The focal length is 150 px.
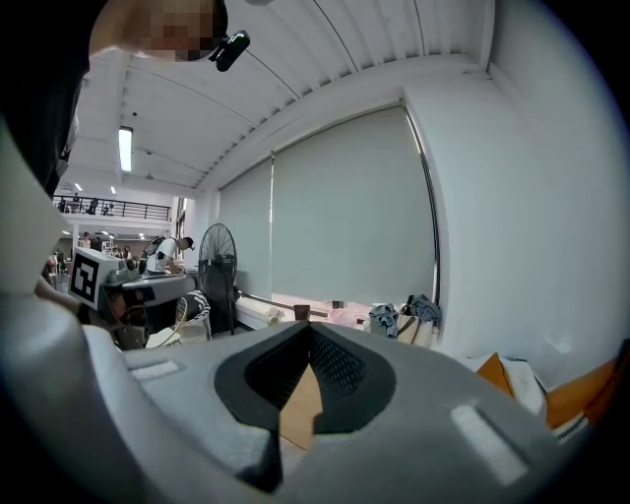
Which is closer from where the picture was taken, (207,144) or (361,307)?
(361,307)

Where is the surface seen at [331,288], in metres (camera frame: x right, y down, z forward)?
(0.161, 0.394, 1.402)

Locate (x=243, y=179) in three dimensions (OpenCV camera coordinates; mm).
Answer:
(-1160, -1122, 2178)

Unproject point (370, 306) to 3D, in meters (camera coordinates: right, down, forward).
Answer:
(0.493, 0.515, 1.215)

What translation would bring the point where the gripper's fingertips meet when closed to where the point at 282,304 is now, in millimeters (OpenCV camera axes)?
(-388, 633, 1612)

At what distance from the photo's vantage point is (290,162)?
1653mm

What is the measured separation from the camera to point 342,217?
4.386 feet

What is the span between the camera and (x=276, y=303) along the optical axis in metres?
1.772

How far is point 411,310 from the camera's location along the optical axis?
930 mm

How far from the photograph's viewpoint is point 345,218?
1322 millimetres

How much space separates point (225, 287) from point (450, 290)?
190.5cm

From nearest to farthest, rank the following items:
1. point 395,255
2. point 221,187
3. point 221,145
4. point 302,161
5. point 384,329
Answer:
point 384,329 < point 395,255 < point 302,161 < point 221,145 < point 221,187

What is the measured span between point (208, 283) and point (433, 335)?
7.341ft

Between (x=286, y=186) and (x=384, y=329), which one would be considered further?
(x=286, y=186)

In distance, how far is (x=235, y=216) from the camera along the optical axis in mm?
2264

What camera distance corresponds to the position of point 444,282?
2.727ft

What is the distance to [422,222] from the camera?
994 mm

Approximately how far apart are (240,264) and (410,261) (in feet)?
7.344

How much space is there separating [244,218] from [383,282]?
204.1 centimetres

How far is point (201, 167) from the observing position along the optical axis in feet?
7.423

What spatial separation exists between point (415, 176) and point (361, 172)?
0.467m

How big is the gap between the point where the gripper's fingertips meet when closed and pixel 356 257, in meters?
1.224

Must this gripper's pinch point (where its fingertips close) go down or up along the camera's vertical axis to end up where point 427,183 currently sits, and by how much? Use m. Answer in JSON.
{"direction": "up", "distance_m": 0.564}

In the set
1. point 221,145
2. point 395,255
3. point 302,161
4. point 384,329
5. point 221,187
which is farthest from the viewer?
point 221,187

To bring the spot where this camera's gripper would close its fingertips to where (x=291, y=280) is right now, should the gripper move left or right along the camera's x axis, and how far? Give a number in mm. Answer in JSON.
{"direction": "left", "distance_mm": 250}

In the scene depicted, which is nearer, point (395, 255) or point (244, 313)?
point (395, 255)

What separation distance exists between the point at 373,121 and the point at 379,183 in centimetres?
68.7
